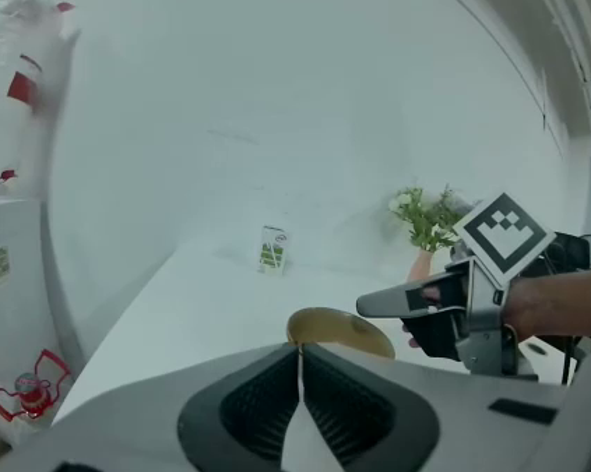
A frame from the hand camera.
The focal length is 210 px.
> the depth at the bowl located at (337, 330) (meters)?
Looks like 0.230 m.
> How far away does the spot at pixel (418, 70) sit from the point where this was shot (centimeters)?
The depth is 57.1 cm.
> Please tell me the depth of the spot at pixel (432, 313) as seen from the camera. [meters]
Its depth is about 0.167 m.
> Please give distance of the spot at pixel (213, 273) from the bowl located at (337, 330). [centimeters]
That's roughly 29.3 cm.
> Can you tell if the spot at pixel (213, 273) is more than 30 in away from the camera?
no
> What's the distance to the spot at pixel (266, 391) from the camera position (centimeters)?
Looks like 7.4 cm.
